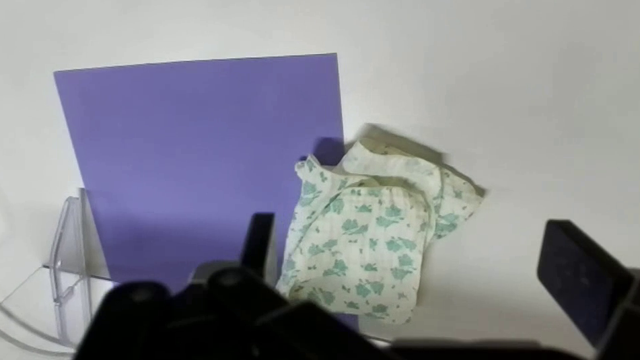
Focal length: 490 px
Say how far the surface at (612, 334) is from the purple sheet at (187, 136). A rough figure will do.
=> about 41 centimeters
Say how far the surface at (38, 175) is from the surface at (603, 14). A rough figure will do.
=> about 52 centimeters
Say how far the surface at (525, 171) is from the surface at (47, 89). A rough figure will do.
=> about 44 centimeters
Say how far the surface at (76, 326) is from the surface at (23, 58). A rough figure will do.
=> about 29 centimeters
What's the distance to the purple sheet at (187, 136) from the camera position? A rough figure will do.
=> about 45 centimeters
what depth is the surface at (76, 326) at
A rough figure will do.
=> about 54 centimeters
